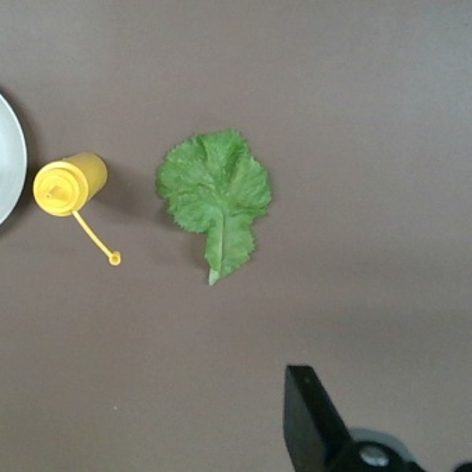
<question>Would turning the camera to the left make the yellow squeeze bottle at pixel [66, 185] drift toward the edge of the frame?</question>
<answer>No</answer>
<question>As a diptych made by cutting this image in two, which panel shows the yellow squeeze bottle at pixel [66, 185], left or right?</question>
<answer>Left</answer>
